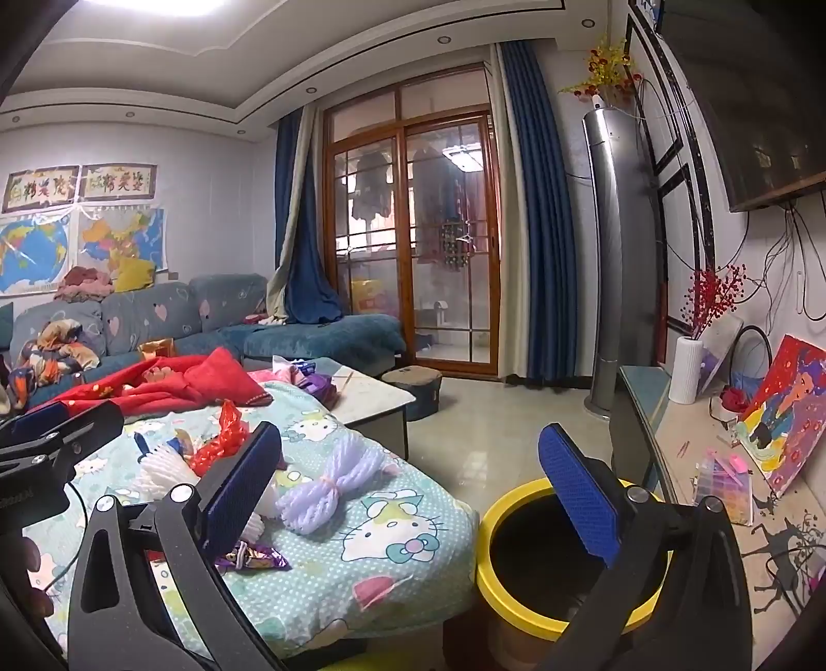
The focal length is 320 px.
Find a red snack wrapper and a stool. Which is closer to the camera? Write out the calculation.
Red snack wrapper: at (233, 432), depth ≈ 36.3 cm
Stool: at (419, 381), depth ≈ 171.9 cm
Compare the depths: 36.3 < 171.9
Answer: red snack wrapper
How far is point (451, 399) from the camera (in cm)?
203.3
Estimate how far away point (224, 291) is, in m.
2.704
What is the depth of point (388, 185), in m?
2.590
